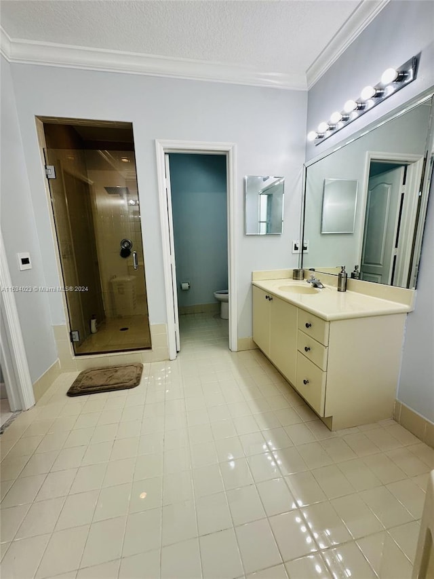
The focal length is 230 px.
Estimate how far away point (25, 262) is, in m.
1.799
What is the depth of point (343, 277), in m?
1.844
